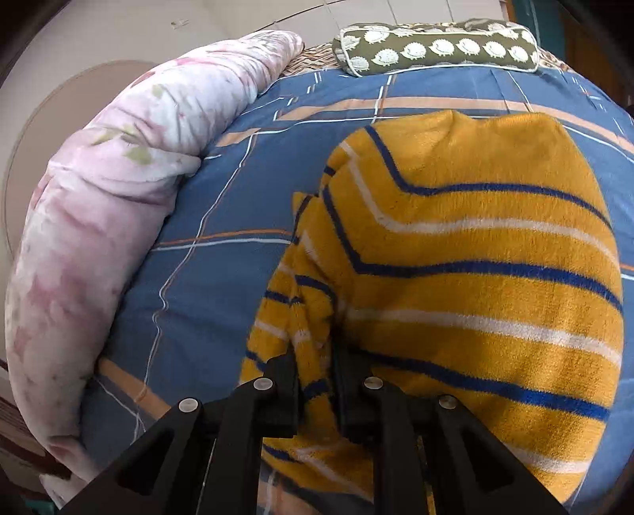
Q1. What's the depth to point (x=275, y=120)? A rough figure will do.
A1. about 345 millimeters

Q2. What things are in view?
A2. Striped yellow cloth, blue sheet, pink floral fabric, green patterned cushion, black gripper

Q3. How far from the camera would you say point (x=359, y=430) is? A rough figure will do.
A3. about 64 millimeters

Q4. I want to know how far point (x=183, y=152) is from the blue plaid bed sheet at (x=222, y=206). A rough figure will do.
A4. about 161 millimeters

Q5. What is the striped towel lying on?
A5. The striped towel is lying on the blue bed sheet.

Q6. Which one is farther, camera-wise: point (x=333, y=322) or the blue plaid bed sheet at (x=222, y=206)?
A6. the blue plaid bed sheet at (x=222, y=206)

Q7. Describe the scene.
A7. A black gripper reaches toward a mustard-yellow cloth with navy and pale stripes, bunched up on a blue sheet with orange and white lines. A rolled or bunched pink and white floral fabric runs along the left side. A green cushion with white flower shapes sits at the far edge.

